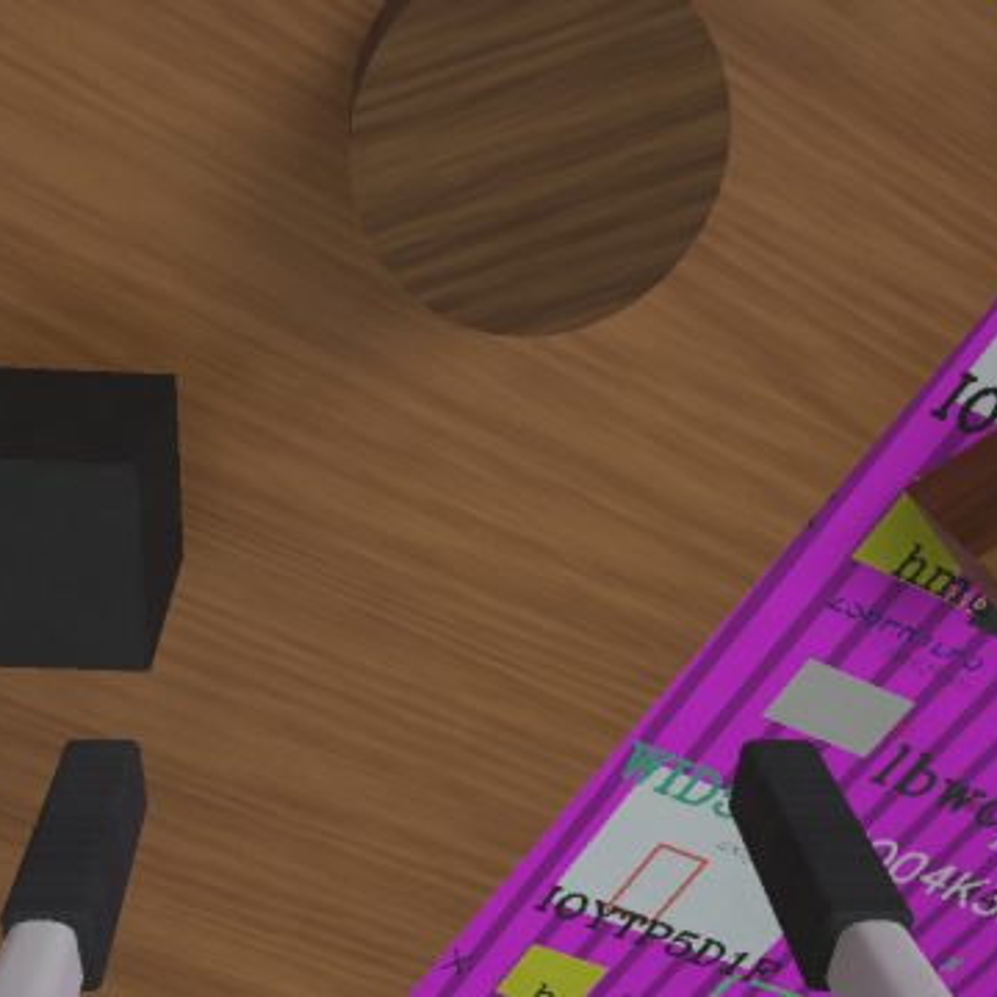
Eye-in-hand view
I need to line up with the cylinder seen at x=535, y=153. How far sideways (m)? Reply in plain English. Laterally, the cylinder seen at x=535, y=153 lies away from the gripper tips by 0.016 m right.
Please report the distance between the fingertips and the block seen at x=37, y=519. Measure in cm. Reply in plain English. The block seen at x=37, y=519 lies roughly 10.0 cm from the fingertips.
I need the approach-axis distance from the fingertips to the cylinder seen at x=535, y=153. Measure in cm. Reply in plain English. The fingertips would draw even with the cylinder seen at x=535, y=153 after a forward move of 5.8 cm.
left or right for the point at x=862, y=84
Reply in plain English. To reach the point at x=862, y=84, the hand has to go right.
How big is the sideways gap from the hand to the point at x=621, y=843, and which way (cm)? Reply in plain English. Measured sideways from the fingers, the position of the point at x=621, y=843 is 6.6 cm right.
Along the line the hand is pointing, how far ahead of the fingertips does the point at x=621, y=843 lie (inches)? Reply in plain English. The fingertips would draw even with the point at x=621, y=843 after a forward move of 4.7 in.
